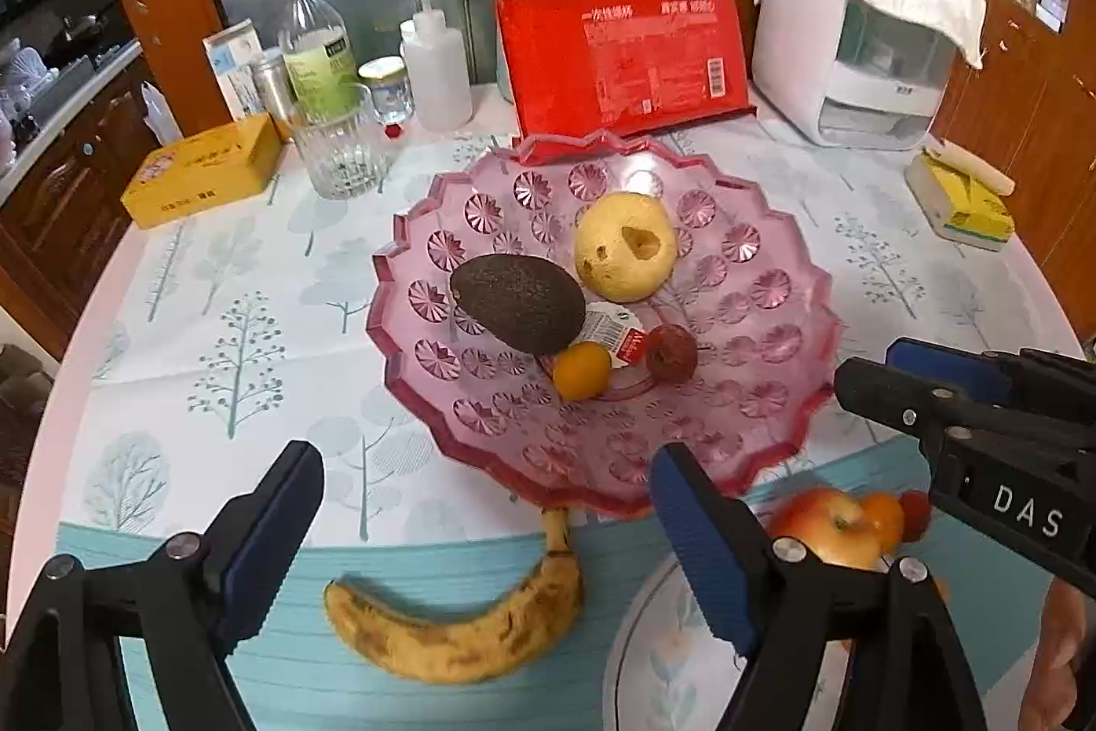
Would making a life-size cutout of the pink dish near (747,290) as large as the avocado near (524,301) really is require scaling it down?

yes

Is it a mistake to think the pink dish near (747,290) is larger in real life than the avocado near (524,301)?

no

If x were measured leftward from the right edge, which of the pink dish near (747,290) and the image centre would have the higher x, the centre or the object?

the centre

